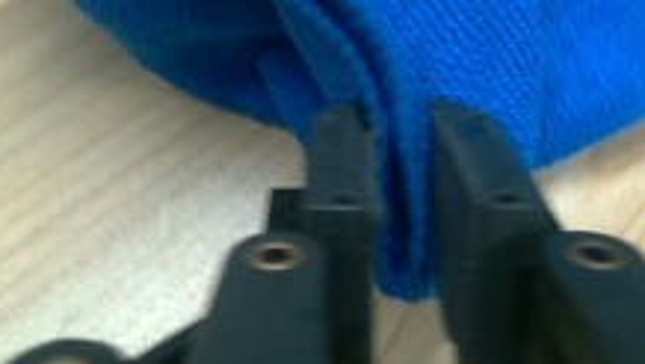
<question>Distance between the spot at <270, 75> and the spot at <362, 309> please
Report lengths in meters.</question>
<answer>0.062 m</answer>
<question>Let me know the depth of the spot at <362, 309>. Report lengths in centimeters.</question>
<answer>7.8 cm</answer>
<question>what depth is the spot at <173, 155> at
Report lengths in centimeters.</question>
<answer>14.0 cm</answer>
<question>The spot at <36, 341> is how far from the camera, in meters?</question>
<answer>0.126 m</answer>
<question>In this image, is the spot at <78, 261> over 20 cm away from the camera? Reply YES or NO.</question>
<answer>NO</answer>
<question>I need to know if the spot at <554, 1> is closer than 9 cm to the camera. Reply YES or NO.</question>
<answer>NO</answer>
